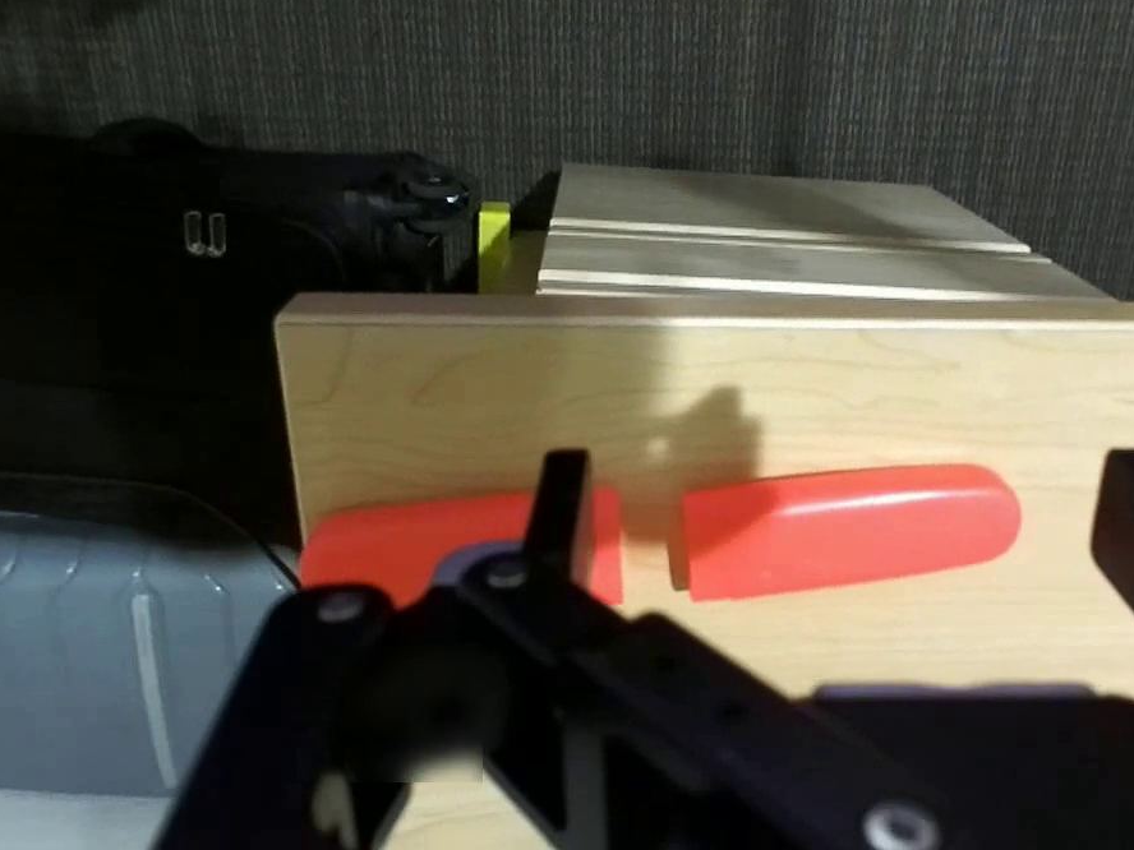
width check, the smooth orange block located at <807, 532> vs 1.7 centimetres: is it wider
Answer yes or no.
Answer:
yes
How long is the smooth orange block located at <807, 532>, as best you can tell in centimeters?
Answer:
11.8 centimetres
